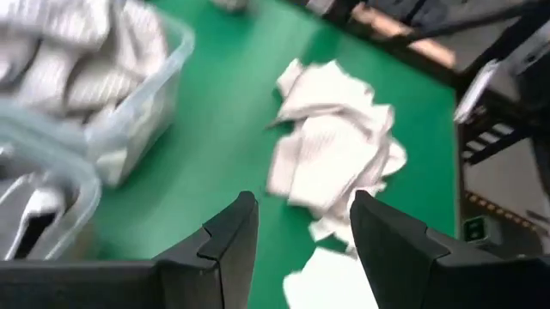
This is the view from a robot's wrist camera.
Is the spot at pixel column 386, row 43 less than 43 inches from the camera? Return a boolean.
true
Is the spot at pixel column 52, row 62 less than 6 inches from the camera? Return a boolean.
false
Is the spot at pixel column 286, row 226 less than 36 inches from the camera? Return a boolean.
true
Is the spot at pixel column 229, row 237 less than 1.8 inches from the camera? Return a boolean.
false
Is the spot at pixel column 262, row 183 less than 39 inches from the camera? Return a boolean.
true
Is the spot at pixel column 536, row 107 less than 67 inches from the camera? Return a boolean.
true
